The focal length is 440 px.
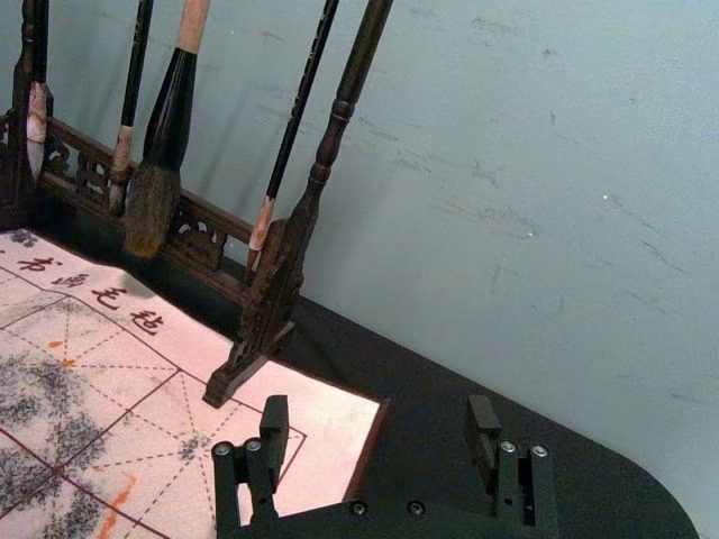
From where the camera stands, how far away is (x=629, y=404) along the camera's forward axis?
1.281 feet

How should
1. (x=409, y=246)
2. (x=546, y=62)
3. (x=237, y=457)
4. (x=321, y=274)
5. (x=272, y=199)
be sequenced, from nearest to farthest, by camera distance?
1. (x=237, y=457)
2. (x=272, y=199)
3. (x=546, y=62)
4. (x=409, y=246)
5. (x=321, y=274)

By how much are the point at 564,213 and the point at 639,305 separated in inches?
3.94

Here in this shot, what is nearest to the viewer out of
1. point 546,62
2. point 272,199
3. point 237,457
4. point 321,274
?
point 237,457

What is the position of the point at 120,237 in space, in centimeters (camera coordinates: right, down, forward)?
(-22.5, -3.1, 41.9)

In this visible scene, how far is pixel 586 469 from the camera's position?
0.367 meters

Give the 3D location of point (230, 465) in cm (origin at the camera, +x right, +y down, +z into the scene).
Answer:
(-3.8, 5.9, 13.3)

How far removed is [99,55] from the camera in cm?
44.3

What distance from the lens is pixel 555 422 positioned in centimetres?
40.9

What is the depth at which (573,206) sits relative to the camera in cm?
35.6

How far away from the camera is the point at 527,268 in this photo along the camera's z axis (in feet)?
1.251

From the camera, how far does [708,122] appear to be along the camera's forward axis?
0.315m

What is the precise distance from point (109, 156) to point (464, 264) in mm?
299

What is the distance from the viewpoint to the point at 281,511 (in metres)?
0.246

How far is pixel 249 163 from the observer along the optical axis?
42.9cm

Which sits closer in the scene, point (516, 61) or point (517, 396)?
point (516, 61)

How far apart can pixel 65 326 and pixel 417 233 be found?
28.1 cm

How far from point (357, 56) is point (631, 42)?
214mm

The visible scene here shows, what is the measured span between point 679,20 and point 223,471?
390mm

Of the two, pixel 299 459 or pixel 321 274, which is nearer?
pixel 299 459

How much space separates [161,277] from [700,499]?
0.522 m

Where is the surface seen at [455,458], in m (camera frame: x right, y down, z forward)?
(0.073, 0.140, 0.326)

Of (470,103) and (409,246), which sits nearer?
(470,103)
